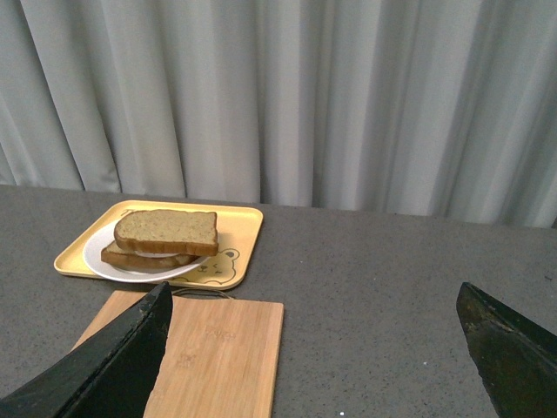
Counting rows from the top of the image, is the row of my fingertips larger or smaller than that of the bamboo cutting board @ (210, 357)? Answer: Smaller
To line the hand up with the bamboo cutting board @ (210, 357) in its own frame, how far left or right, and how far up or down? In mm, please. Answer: Left by 85 mm, down by 260 mm
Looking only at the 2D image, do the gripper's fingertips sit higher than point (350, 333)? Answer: Yes
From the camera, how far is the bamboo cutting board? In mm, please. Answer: Around 383 mm
